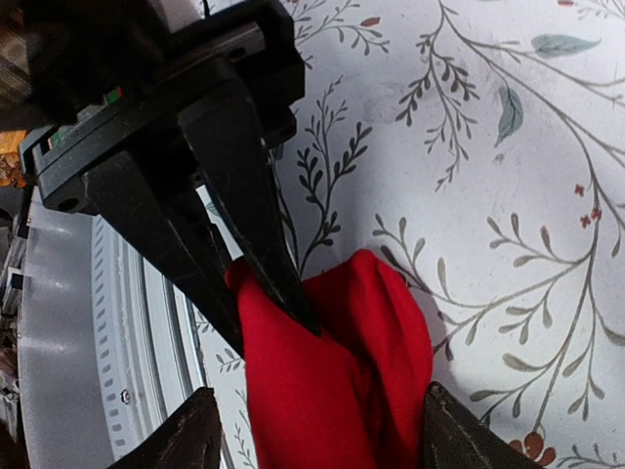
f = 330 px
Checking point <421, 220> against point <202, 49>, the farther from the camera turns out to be point <421, 220>.
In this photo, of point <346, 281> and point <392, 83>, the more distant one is point <392, 83>.
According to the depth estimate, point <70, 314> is 10.3 in from the camera.
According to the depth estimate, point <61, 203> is 3.3 in from the camera.
